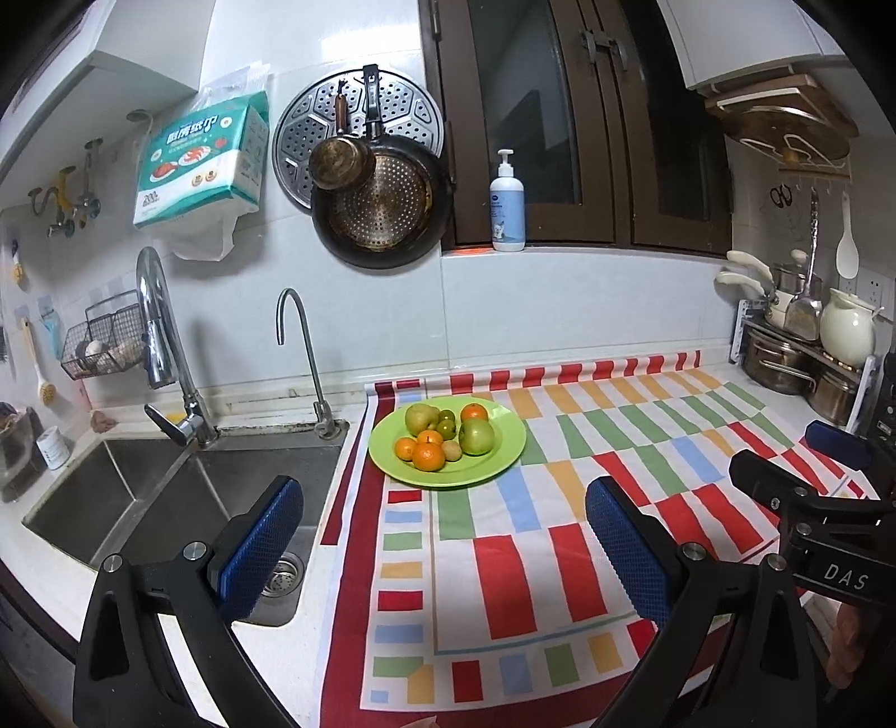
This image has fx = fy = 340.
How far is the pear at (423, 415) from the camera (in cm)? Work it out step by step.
True size ≈ 5.2 cm
Edges: (405, 424), (438, 409)
Size in the image = √((438 - 405)² + (424 - 409)²) = 36 px
Depth = focal length × true size / size in the image = 340 × 5.2 / 36 = 49.1 cm
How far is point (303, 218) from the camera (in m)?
0.51
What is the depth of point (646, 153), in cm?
53.2
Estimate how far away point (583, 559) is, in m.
0.28
